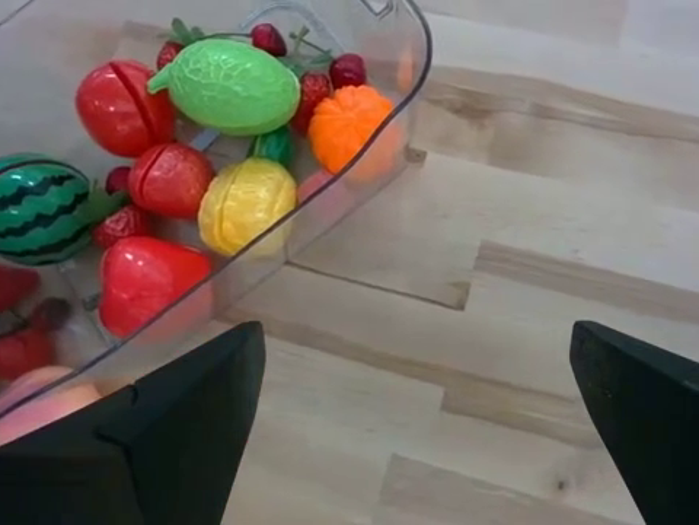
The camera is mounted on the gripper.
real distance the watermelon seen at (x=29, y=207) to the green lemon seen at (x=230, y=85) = 0.12 meters
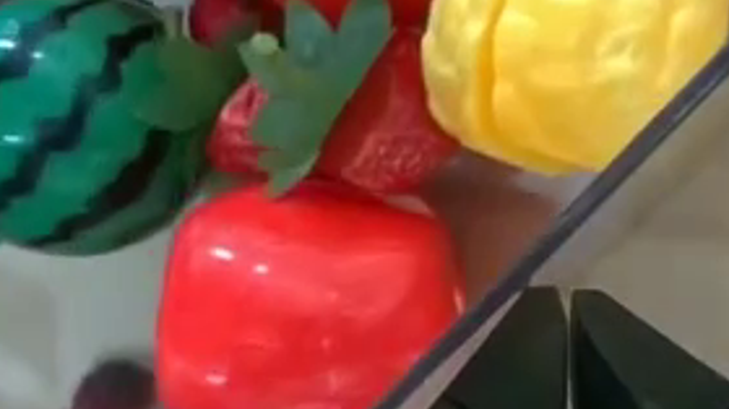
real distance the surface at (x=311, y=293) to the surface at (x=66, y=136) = 0.07 meters
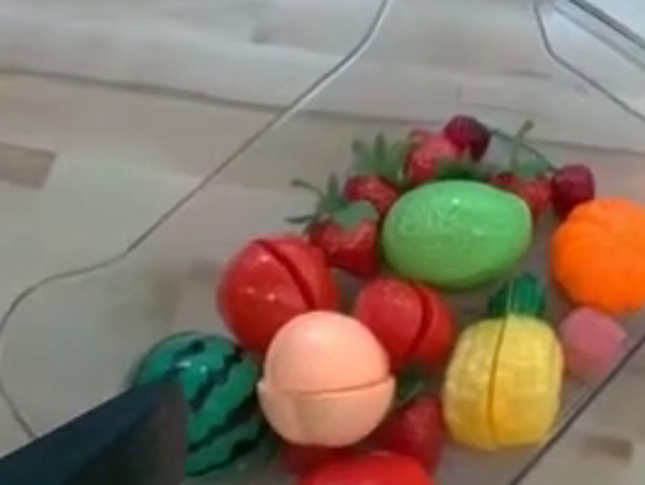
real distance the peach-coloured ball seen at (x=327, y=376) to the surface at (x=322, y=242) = 0.08 meters
